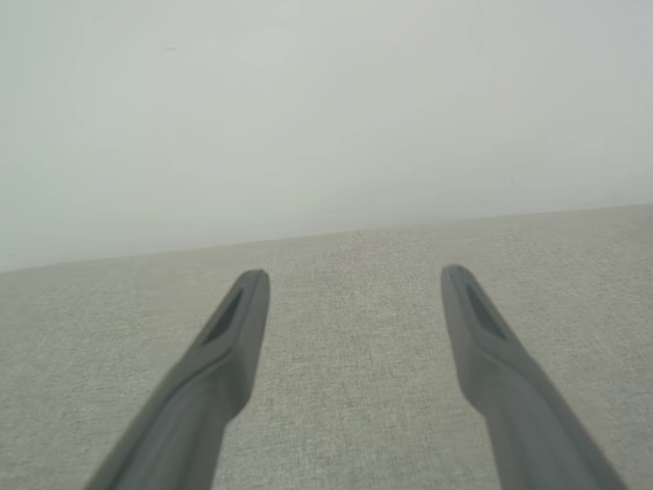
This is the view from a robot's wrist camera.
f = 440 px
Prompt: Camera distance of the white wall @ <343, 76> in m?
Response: 0.499 m.

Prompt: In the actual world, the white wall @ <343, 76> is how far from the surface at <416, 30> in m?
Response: 0.096 m.

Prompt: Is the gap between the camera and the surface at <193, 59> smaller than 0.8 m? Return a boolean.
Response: True

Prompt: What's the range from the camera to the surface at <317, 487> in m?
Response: 0.181 m.

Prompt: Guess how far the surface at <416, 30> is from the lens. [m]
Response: 0.477 m.

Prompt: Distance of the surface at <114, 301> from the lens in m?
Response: 0.336 m.

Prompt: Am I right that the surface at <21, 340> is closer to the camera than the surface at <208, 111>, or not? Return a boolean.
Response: True

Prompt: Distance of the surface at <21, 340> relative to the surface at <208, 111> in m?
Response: 0.312 m.

